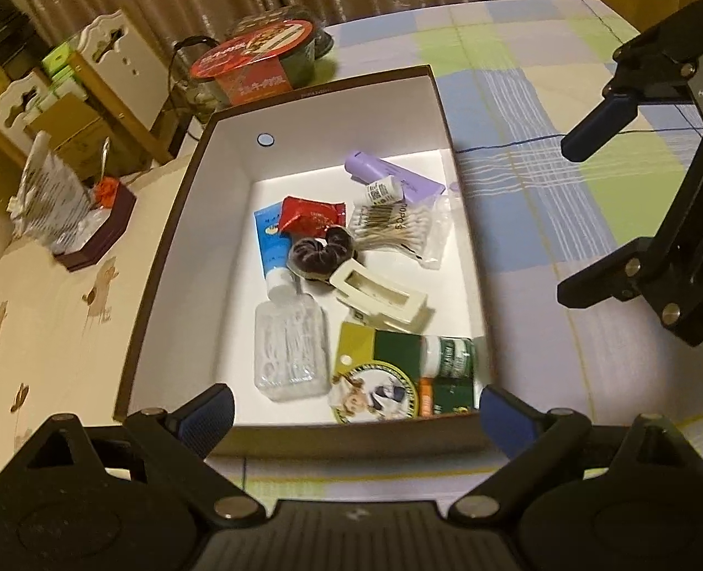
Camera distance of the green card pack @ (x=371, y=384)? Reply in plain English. The camera sees the green card pack @ (x=371, y=384) at a depth of 299 millimeters.
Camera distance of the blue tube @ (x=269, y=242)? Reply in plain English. The camera sees the blue tube @ (x=269, y=242) at a depth of 413 millimeters.
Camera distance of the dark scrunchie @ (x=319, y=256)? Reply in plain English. The camera sees the dark scrunchie @ (x=319, y=256) at a depth of 360 millimeters.
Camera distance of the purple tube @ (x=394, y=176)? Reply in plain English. The camera sees the purple tube @ (x=394, y=176) at a depth of 420 millimeters.
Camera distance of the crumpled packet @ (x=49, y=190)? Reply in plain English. The camera sees the crumpled packet @ (x=49, y=190) at a depth of 916 millimeters.
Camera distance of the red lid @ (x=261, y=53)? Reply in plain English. The camera sees the red lid @ (x=261, y=53) at a depth of 521 millimeters.
